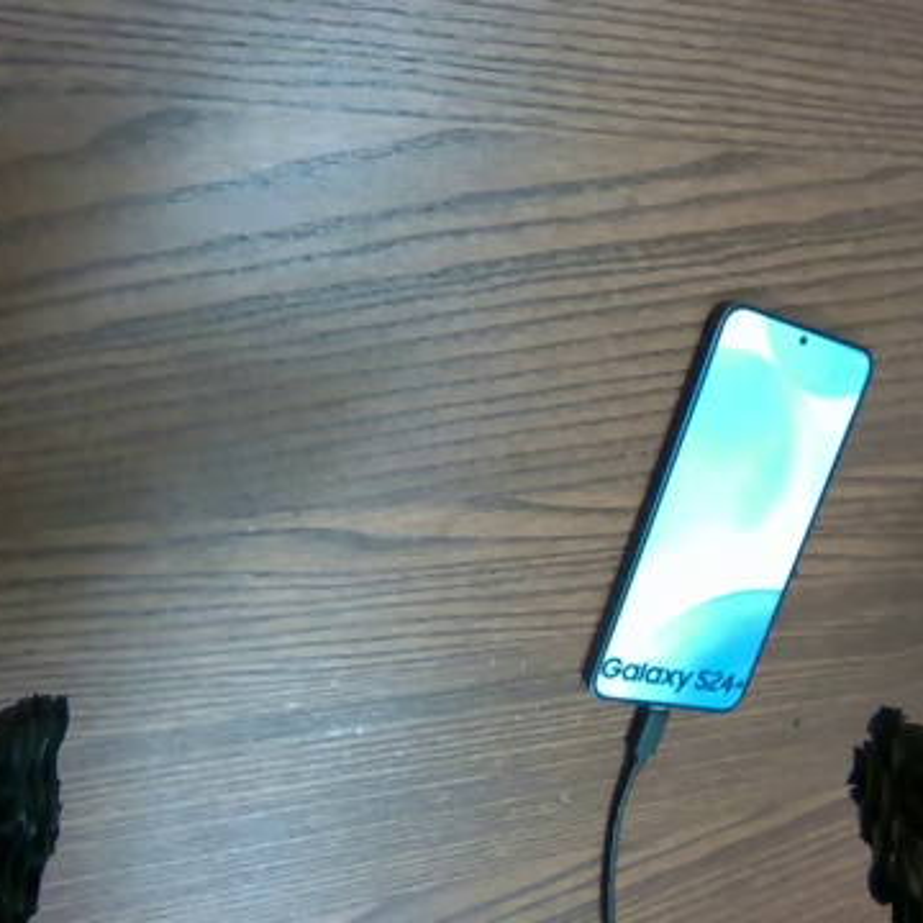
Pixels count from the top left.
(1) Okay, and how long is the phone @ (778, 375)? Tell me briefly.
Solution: I make the phone @ (778, 375) about 0.155 m.
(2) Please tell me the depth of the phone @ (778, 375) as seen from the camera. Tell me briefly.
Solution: About 0.308 m.
